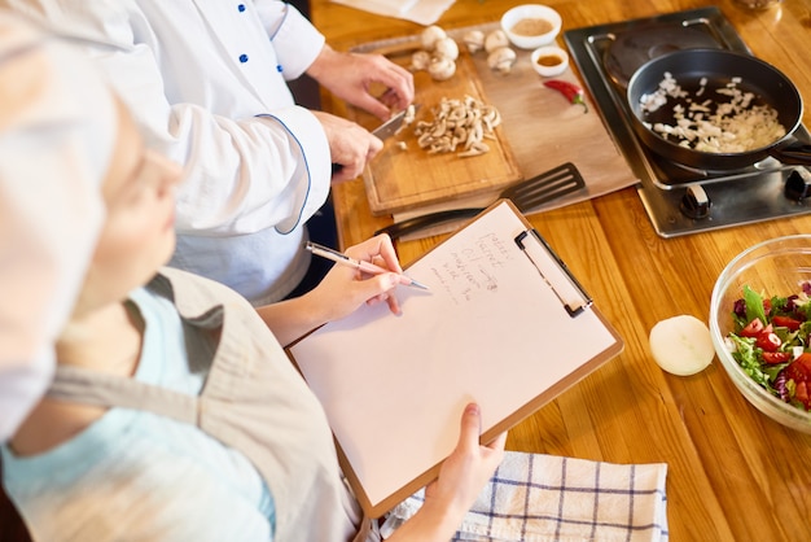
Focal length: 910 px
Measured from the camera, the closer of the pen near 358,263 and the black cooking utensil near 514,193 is the pen.
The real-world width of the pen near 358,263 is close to 0.4 inches.
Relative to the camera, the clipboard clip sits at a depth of 38.2 inches.
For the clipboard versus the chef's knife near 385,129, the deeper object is the chef's knife.
